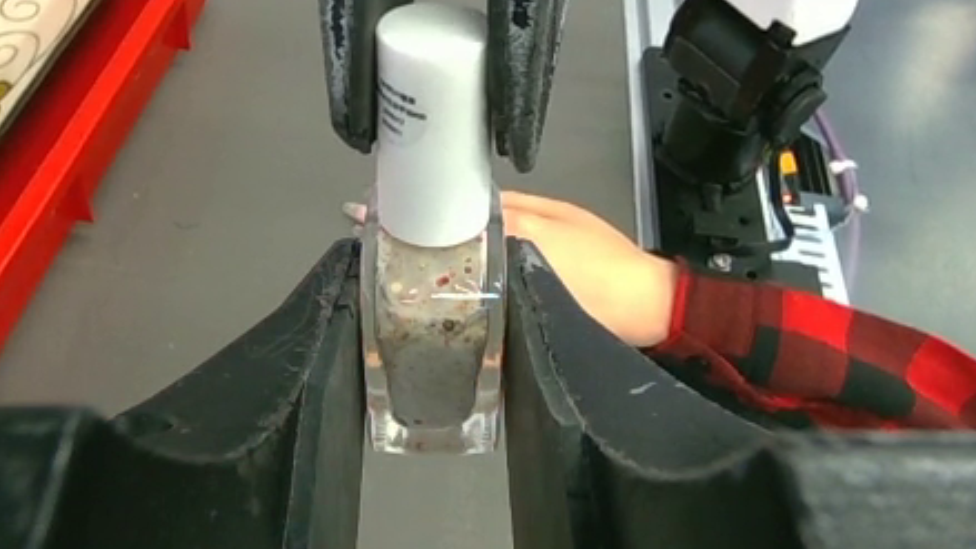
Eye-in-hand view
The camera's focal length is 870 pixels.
the white cap located at column 434, row 143 overall length	1.3 in
the bottle located at column 434, row 250 camera depth	4.7 in
depth of the white cap located at column 434, row 143	4.4 in
width across the white cap located at column 434, row 143	0.6 in
width of the bottle located at column 434, row 250	0.8 in
measured distance the bottle located at column 434, row 250 to the white cap located at column 434, row 143	0.7 in
